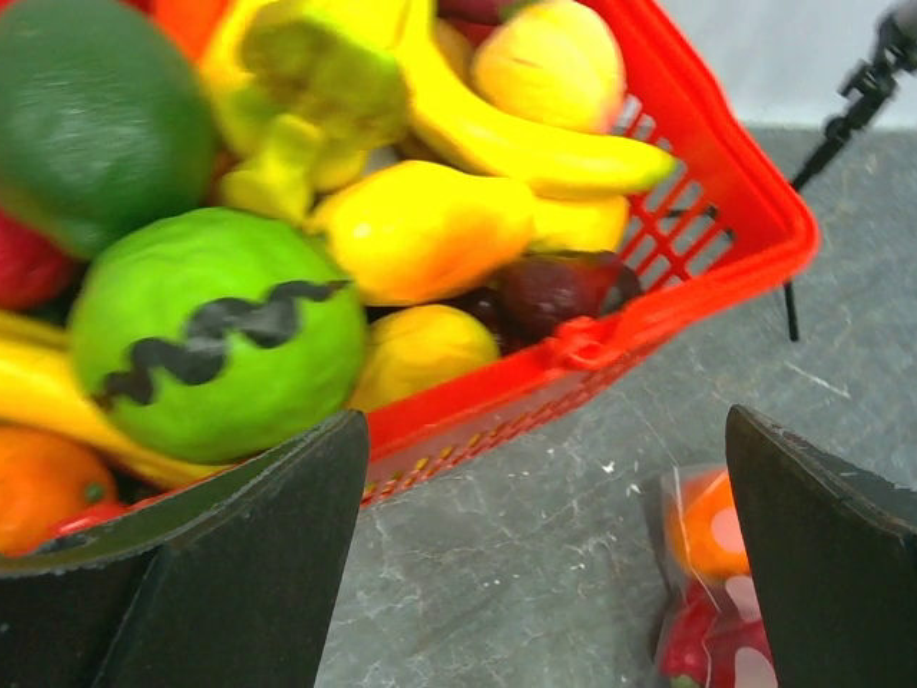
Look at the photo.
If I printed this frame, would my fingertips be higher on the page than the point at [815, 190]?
no
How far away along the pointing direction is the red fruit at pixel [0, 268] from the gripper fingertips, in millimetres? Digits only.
69
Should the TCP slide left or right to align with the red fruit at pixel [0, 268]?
left
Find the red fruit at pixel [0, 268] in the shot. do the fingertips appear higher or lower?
lower
